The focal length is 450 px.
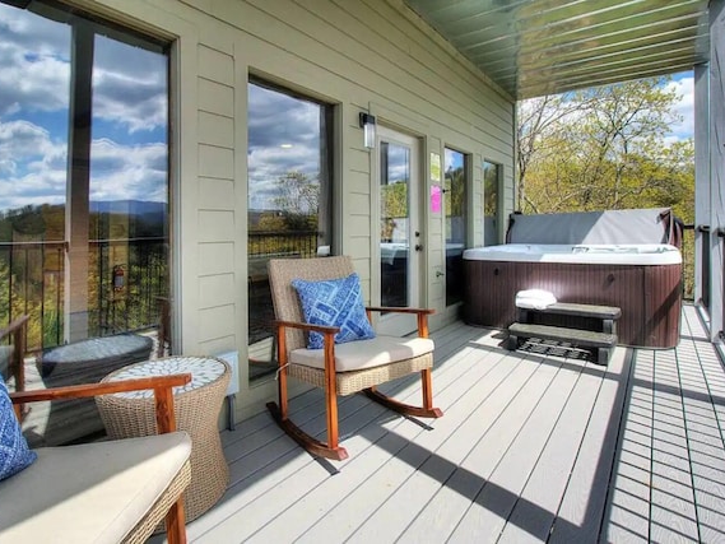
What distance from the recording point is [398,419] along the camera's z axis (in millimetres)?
2504

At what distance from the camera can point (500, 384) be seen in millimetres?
3072

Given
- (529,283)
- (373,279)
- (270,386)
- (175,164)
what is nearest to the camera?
(175,164)

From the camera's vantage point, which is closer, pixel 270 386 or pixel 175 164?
pixel 175 164

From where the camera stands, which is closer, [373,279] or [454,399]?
[454,399]

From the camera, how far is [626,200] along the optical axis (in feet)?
32.0

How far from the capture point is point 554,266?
430cm

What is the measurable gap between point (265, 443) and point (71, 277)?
1.19 meters

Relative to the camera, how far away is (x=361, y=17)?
3408mm

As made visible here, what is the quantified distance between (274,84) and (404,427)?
217 cm

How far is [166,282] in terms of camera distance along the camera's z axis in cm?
221

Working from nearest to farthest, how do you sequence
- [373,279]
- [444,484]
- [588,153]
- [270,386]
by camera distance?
1. [444,484]
2. [270,386]
3. [373,279]
4. [588,153]

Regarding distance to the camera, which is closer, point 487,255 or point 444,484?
point 444,484

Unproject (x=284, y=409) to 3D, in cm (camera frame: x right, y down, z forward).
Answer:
(-42, 75, 243)

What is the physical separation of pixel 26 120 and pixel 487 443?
8.05 ft

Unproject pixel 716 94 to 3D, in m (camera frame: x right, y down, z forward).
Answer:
(3.18, -1.59, 4.16)

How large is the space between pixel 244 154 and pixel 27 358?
143 centimetres

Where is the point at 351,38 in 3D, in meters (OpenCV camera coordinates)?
(-0.09, -1.71, 3.30)

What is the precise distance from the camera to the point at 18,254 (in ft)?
5.75

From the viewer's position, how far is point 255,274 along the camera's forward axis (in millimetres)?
2702

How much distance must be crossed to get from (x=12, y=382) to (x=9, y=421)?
841 mm

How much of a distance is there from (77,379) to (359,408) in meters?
1.48

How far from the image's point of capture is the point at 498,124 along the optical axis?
6.27 m
